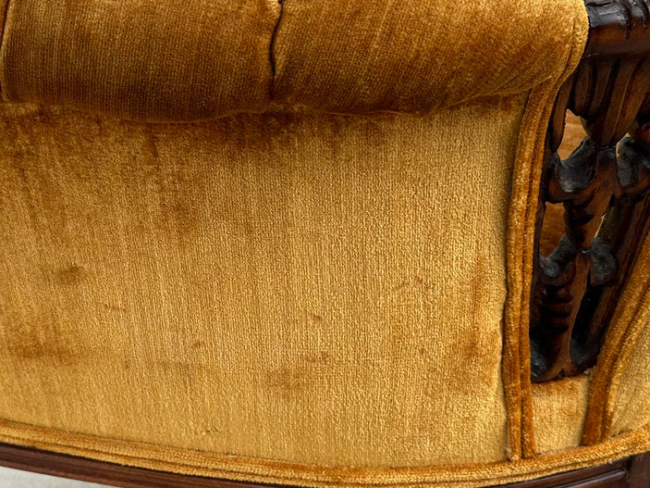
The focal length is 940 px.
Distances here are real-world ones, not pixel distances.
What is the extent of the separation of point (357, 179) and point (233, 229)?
10 cm

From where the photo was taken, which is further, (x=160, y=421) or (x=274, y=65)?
(x=160, y=421)

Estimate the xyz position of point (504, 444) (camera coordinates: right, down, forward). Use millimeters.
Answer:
(141, 159, 779)

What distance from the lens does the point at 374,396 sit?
740 mm

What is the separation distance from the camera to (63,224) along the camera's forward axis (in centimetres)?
69

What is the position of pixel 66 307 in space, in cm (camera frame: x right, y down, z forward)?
(-21, 5, 74)

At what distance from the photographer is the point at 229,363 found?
2.42ft

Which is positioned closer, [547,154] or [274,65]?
[274,65]

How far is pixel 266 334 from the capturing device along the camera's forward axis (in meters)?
0.72

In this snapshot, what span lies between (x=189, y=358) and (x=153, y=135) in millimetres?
197

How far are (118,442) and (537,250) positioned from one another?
0.39 m

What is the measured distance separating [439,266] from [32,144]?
0.30 metres

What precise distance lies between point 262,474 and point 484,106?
0.37 meters

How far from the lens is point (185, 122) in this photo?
0.61 m

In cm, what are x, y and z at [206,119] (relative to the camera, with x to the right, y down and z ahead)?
(-8, -8, 60)

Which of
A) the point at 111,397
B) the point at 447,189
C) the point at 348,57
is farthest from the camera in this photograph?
the point at 111,397

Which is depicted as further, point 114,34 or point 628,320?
point 628,320

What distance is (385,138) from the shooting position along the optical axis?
2.05 ft

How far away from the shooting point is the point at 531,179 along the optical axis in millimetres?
650

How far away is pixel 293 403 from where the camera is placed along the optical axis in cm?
75

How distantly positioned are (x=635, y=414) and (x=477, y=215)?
255mm

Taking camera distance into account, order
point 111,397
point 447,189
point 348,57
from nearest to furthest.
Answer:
point 348,57
point 447,189
point 111,397

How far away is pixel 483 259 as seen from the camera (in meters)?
0.68
